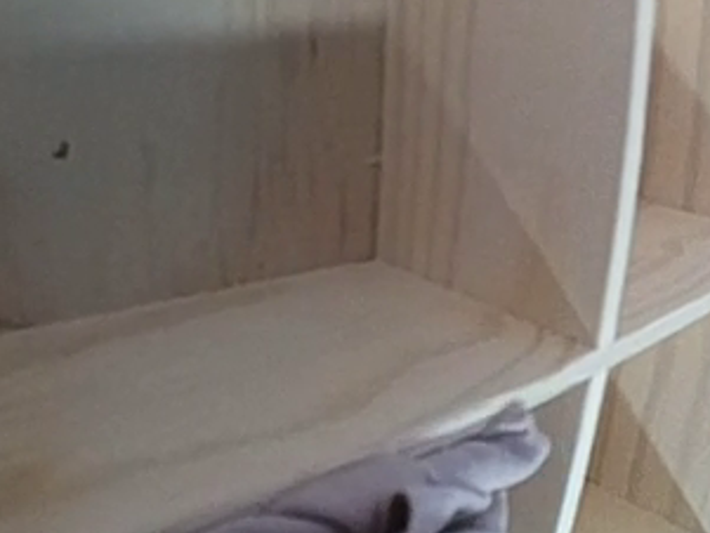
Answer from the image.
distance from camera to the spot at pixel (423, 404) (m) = 0.098
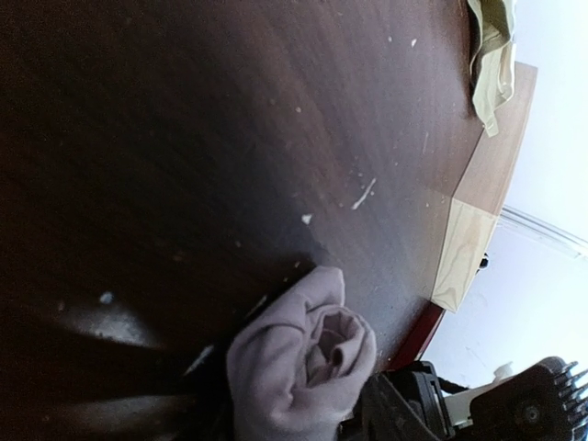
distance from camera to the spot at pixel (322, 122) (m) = 0.078
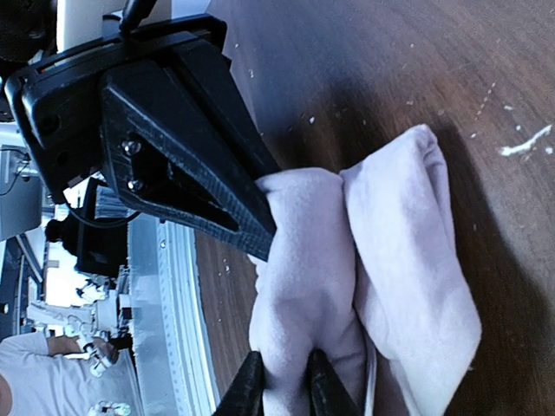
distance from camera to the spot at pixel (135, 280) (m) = 0.562
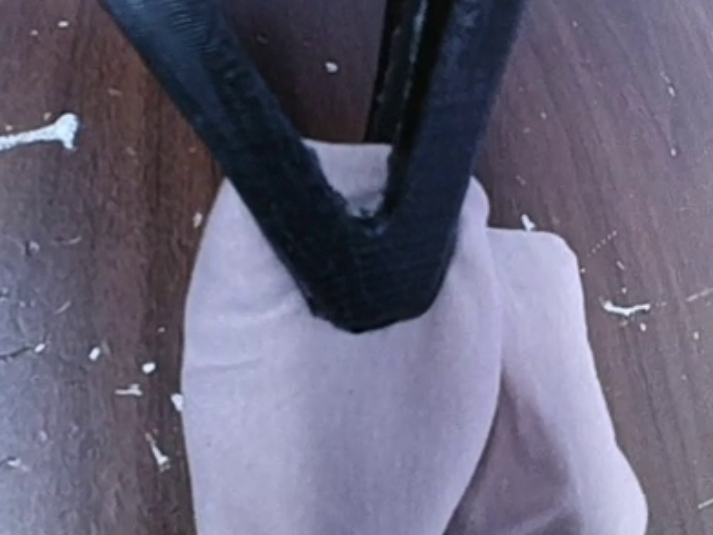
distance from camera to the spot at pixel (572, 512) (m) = 0.103
